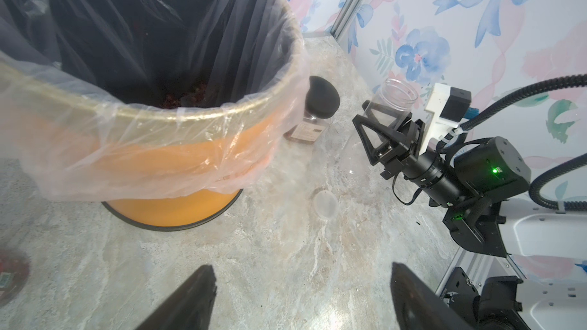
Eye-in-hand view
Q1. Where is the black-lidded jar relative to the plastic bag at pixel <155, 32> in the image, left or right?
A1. right

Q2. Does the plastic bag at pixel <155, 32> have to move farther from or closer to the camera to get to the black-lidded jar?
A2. farther

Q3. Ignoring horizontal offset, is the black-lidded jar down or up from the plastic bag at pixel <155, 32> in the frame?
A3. down

